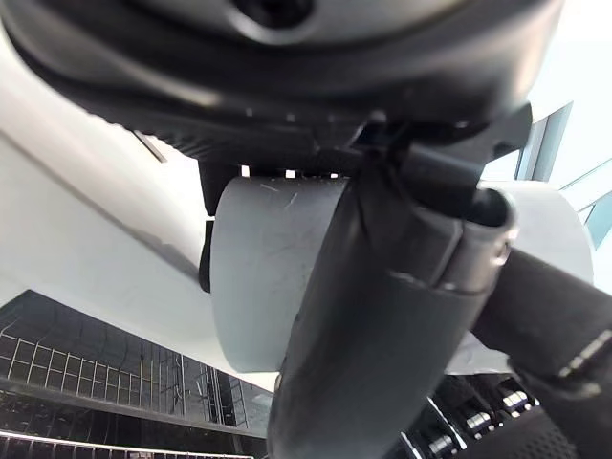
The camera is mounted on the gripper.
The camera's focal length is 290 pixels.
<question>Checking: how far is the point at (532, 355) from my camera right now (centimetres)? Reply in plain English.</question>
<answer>The point at (532, 355) has a depth from the camera of 6.5 centimetres.</answer>
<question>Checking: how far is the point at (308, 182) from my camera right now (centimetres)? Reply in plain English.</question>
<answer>The point at (308, 182) has a depth from the camera of 9.4 centimetres.</answer>
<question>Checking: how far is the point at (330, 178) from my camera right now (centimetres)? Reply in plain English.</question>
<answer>The point at (330, 178) has a depth from the camera of 9.4 centimetres.</answer>
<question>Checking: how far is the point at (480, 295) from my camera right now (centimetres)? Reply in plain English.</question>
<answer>The point at (480, 295) has a depth from the camera of 5.7 centimetres.</answer>
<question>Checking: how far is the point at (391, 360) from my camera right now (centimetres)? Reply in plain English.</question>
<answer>The point at (391, 360) has a depth from the camera of 6.1 centimetres.</answer>
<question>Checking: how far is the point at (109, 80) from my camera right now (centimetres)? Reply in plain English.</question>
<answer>The point at (109, 80) has a depth from the camera of 4.4 centimetres.</answer>
